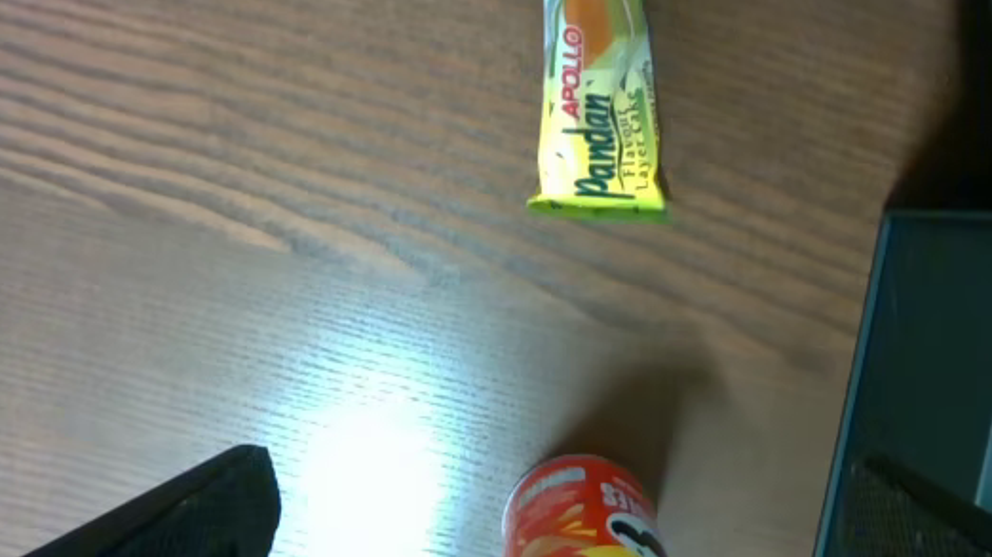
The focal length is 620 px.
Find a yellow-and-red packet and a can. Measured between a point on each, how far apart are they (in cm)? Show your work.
Yellow-and-red packet: pixel (599, 139), depth ≈ 23.8 cm
Can: pixel (586, 556), depth ≈ 19.9 cm
Gap in the image plane ≈ 14.2 cm
Depth gap = 23.8 - 19.9 = 3.9 cm
Straight-line distance = √(gap in the image plane² + depth gap²) = √(14.2² + 3.9²) = 14.7 cm
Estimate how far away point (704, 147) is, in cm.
26.1
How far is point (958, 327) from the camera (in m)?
0.215
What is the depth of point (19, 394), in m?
0.266
